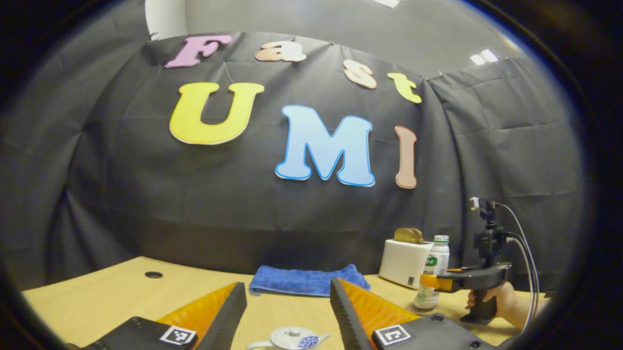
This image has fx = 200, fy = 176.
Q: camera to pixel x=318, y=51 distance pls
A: approx. 88.0 centimetres
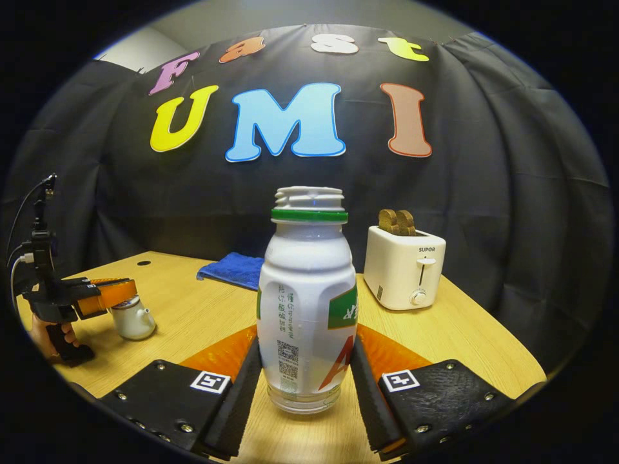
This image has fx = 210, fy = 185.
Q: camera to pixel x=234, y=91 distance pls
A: approx. 51.3 centimetres
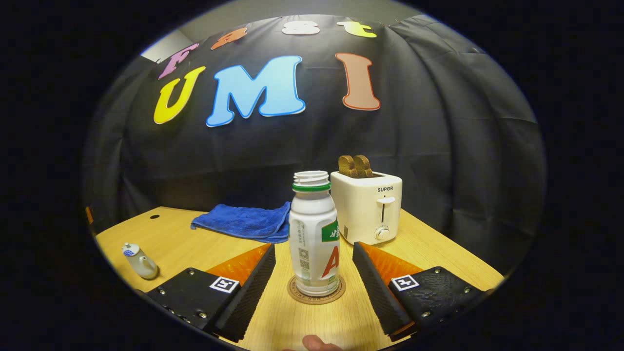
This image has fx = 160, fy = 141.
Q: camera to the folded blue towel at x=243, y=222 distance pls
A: approx. 40.4 centimetres
